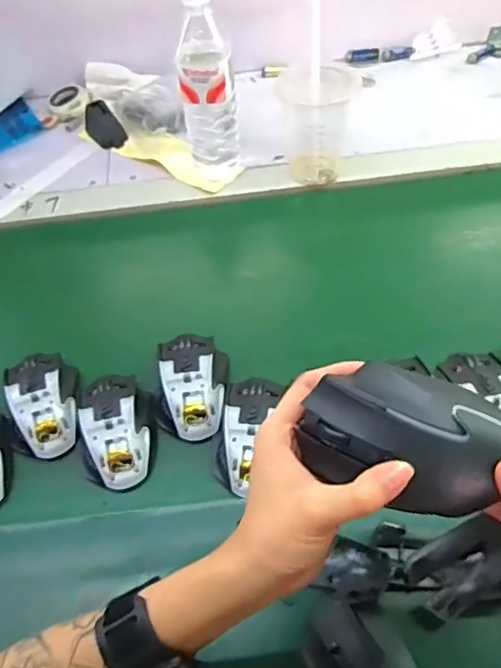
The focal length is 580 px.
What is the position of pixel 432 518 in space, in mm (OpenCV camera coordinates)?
(152, 155, 484)

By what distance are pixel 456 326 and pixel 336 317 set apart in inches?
5.58

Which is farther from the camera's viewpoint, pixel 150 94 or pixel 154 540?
pixel 150 94

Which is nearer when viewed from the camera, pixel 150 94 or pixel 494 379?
pixel 494 379

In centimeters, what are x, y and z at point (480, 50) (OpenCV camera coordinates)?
(35.2, -43.4, 91.2)

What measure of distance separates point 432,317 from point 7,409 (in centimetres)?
48.5

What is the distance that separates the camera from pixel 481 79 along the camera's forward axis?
0.88m

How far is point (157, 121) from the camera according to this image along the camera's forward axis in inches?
32.17

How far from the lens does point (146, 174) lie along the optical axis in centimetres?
80.2

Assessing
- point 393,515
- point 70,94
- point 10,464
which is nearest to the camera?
point 393,515

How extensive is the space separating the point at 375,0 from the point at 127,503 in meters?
0.78

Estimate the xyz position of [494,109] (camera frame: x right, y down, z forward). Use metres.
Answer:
(0.341, -0.314, 0.831)

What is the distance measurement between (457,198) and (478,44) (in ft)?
1.11

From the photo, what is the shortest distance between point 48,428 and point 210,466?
0.16 m

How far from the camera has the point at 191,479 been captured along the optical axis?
53.5 centimetres

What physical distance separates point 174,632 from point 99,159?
2.197 ft

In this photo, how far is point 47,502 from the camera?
529mm

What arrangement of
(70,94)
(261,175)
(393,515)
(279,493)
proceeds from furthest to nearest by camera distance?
1. (70,94)
2. (261,175)
3. (393,515)
4. (279,493)

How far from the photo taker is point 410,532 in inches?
18.71

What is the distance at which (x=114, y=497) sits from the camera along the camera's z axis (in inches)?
20.58

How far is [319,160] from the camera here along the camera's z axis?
2.407ft

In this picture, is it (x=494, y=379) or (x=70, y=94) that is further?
(x=70, y=94)

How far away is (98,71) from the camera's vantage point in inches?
34.53
